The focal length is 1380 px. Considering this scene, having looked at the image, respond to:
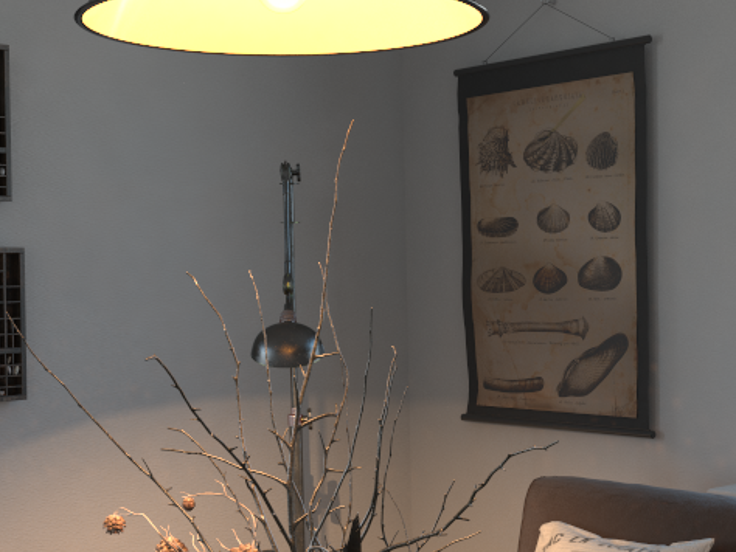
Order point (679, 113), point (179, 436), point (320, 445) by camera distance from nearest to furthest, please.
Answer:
point (679, 113), point (179, 436), point (320, 445)

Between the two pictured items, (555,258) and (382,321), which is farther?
(382,321)

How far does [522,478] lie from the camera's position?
14.2 ft

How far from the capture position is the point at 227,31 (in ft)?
6.36

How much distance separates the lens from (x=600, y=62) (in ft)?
13.1

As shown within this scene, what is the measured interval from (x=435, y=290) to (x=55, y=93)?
1417mm

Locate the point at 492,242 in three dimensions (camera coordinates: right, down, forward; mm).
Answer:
(396, -104, 4360)

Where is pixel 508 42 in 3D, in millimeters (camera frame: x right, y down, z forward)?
(441, -727, 4352)

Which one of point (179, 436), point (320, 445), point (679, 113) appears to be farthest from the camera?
point (320, 445)

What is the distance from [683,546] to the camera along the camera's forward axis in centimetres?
296

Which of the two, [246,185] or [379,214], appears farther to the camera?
[379,214]

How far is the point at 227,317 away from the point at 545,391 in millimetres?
1007

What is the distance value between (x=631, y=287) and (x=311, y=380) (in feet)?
3.69

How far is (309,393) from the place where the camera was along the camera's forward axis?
14.7ft

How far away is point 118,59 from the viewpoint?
4.05m

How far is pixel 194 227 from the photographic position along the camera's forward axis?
4199mm

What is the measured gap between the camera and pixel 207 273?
13.9 feet

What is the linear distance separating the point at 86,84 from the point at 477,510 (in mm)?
1820

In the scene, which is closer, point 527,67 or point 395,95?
point 527,67

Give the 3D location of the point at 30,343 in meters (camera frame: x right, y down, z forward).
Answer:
(-0.93, 0.19, 3.85)

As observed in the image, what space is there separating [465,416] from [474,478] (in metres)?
0.22

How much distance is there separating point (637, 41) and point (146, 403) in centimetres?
176

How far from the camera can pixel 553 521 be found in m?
3.33
